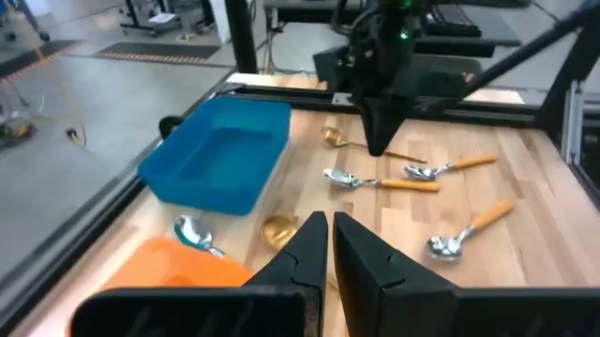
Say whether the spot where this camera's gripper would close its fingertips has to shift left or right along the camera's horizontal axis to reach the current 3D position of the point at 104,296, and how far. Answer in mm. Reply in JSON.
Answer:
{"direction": "left", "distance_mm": 33}

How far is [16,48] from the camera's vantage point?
3629mm

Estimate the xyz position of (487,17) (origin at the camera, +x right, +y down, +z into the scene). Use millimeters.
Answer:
(623, -521, 1016)

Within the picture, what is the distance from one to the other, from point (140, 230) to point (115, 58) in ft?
12.541

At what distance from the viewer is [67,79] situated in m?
3.081

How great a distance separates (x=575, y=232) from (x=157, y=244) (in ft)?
1.848

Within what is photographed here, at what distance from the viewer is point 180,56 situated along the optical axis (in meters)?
3.430

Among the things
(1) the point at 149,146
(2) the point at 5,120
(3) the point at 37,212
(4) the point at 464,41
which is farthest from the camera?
(2) the point at 5,120

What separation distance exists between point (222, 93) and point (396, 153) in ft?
1.488

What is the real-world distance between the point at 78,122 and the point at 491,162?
2.895 metres

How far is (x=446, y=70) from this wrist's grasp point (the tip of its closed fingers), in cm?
23.5

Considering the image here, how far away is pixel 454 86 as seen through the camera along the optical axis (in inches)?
11.00

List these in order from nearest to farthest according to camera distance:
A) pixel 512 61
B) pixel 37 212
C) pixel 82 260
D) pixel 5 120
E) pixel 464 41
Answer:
pixel 82 260
pixel 512 61
pixel 464 41
pixel 37 212
pixel 5 120

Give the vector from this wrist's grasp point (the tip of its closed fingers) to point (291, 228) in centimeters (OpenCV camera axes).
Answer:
(-2.6, 6.2, 31.8)

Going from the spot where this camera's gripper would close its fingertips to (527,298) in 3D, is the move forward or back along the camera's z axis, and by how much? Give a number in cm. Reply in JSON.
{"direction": "back", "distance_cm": 7.4}

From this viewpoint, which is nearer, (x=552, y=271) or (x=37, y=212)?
(x=552, y=271)

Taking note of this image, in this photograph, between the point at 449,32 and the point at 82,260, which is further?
the point at 449,32

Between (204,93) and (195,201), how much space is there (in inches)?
97.63

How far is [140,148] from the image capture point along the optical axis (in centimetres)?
213.2

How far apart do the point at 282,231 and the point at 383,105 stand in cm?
21.3

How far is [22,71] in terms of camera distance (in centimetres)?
324.7

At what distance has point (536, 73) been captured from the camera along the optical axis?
8.480ft

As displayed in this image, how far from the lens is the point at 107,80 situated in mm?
3035

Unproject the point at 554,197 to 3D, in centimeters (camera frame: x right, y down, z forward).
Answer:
(40.0, 4.2, 47.7)

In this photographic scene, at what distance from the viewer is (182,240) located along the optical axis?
424mm

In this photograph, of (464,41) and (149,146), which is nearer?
(464,41)

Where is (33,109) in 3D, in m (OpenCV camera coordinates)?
(-2.331, -0.531, 2.601)
